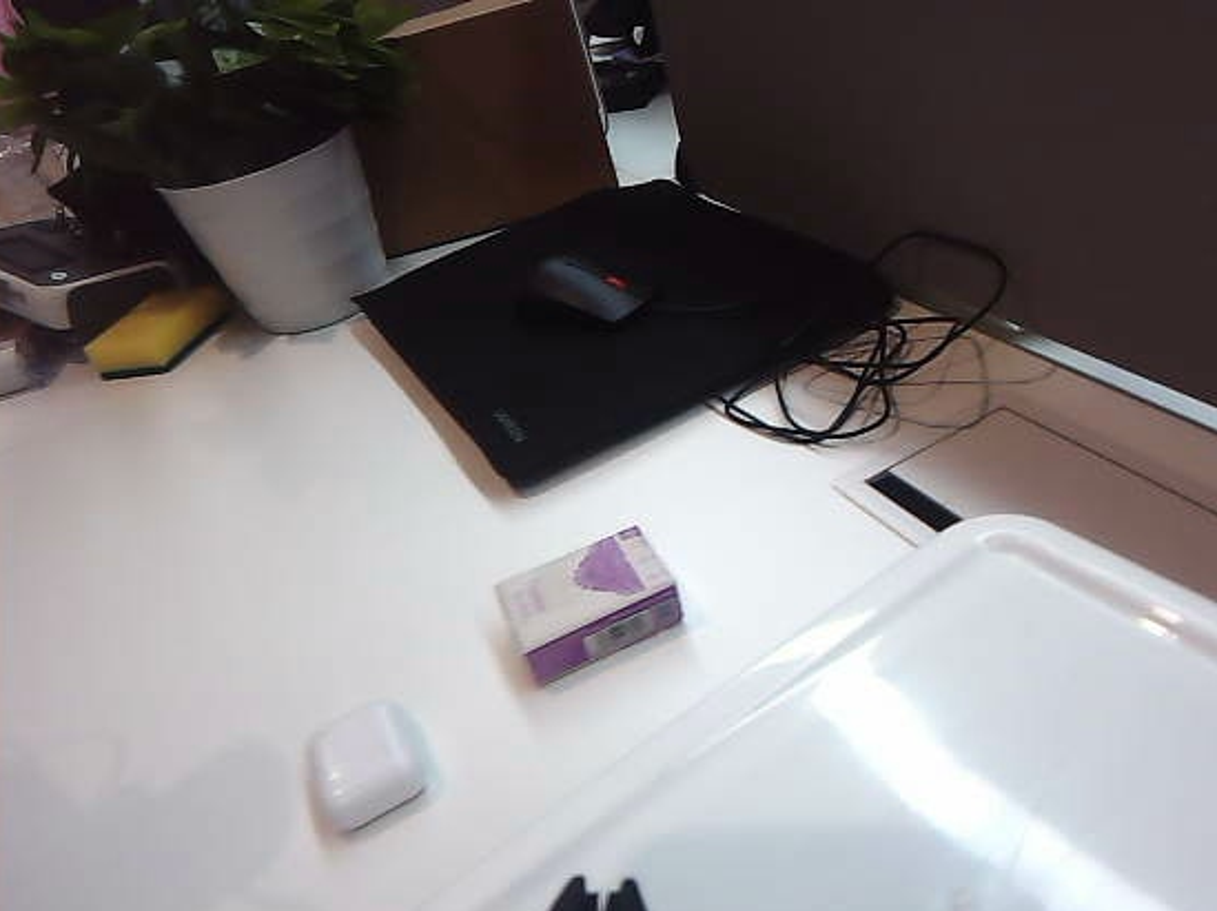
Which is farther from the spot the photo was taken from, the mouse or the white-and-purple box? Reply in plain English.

That would be the mouse.

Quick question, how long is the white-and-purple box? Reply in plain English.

Estimated 7 cm.

